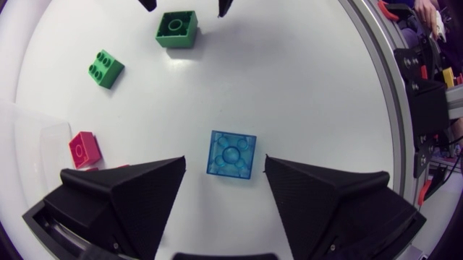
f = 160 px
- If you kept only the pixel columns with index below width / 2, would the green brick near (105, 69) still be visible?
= yes
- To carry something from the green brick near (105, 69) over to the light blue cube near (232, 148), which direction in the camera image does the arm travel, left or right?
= right
